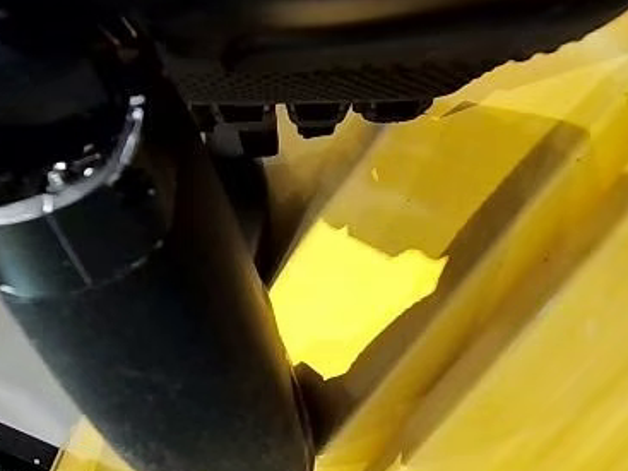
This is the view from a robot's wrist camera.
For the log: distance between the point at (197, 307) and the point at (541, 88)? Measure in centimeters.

7.8cm.

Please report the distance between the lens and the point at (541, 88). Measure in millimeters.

102mm.

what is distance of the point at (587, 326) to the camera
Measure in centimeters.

8.4cm.

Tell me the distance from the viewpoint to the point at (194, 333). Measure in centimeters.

6.2cm.

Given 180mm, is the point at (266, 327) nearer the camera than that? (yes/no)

Yes.

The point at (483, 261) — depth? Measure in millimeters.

92mm.

